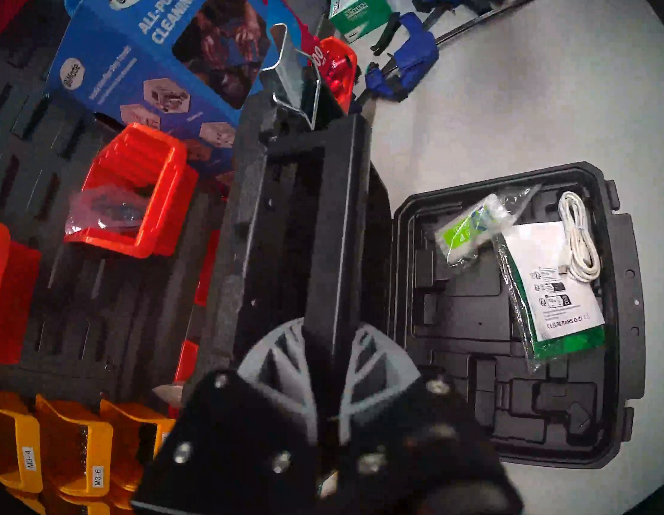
the black bar handle near [335, 229] camera distance	11 cm
line length the black bar handle near [335, 229] to point [120, 501]	40 cm
point [256, 73] camera distance	25 cm
farther object (point [219, 96] | point [344, 82])	point [344, 82]
spatial distance point [95, 65] to point [344, 82]	30 cm
point [153, 24] camera range	17 cm
estimated 3D distance, point [153, 24] to point [256, 73]	10 cm
larger camera distance point [120, 501] or point [95, 65]	point [120, 501]
